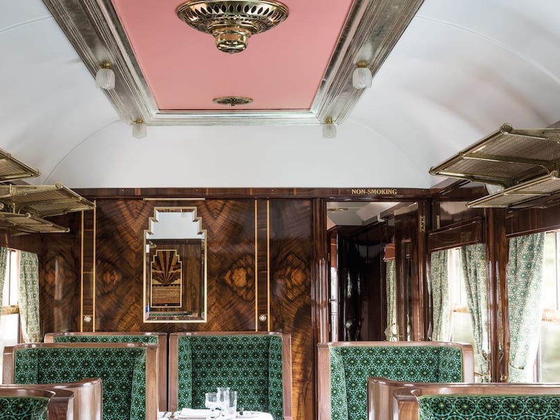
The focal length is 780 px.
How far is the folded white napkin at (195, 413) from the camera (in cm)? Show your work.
Endpoints: (172, 412), (214, 413)
Real size ≈ 27.8 cm
Size in pixels = √((214 − 172)² + (413 − 412)²) = 42 px
Depth = focal length × real size ÷ size in pixels = 780 × 27.8 ÷ 42 = 516.3 cm
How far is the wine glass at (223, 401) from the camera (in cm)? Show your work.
Endpoints: (223, 387), (223, 412)
Real size ≈ 17.0 cm
Size in pixels = 412 − 387 = 25 px
Depth = focal length × real size ÷ size in pixels = 780 × 17.0 ÷ 25 = 530.4 cm
